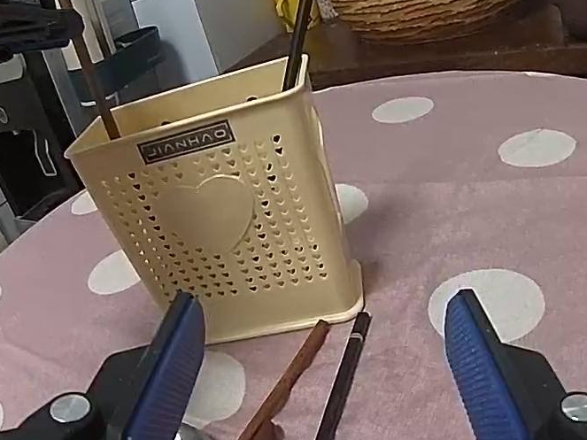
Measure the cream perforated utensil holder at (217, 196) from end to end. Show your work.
Real size ≈ 16.6 cm
Edge pixels: (181, 87), (245, 337)
Apparent size = √((245 - 181)² + (337 - 87)²) = 258 px
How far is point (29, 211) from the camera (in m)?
1.072
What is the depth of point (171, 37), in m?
1.009
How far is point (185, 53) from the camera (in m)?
1.013
